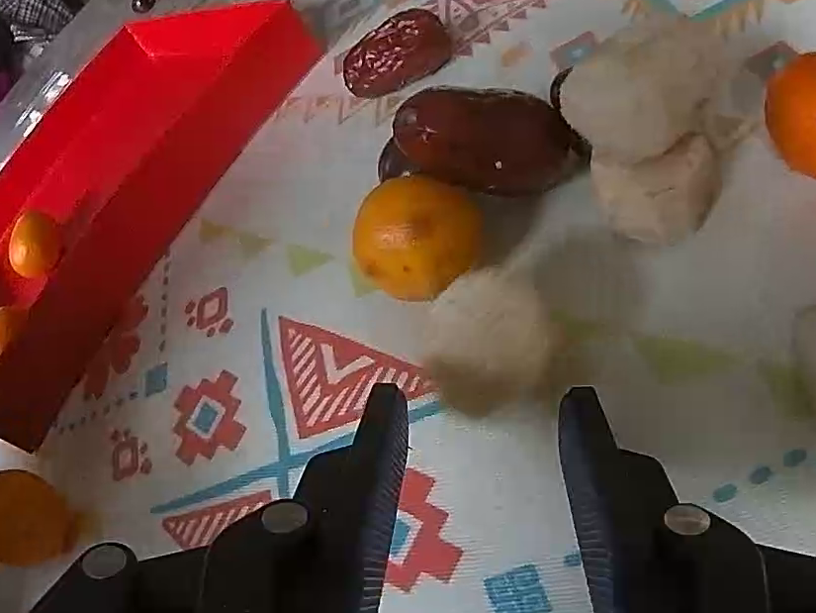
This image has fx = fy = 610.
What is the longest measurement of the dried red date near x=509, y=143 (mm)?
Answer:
46
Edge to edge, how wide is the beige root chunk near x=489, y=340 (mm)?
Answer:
28
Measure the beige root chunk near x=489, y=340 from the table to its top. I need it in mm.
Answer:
28
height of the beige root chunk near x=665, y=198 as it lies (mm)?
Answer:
21
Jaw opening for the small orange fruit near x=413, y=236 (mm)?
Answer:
31
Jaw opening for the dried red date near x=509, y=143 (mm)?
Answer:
25
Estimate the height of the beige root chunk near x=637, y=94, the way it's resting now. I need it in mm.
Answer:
44
